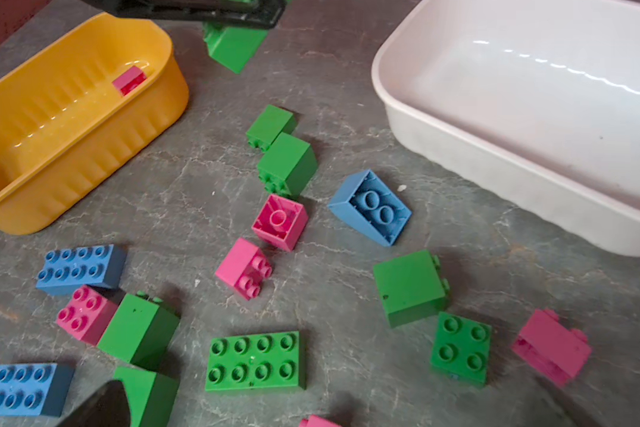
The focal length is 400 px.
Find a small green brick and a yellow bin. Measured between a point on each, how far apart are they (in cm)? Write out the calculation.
Small green brick: at (256, 363), depth: about 26.3 cm
Yellow bin: at (18, 155), depth: about 45.7 cm
Gap in the image plane: about 33.1 cm
Depth gap = 45.7 - 26.3 = 19.4 cm
Distance = sqrt(gap in the image plane^2 + depth gap^2) = sqrt(33.1^2 + 19.4^2) = 38.4 cm
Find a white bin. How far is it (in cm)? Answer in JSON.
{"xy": [613, 110], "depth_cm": 32.3}
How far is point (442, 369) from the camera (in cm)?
24.0
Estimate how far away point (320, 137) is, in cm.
37.9
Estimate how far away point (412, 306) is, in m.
0.249
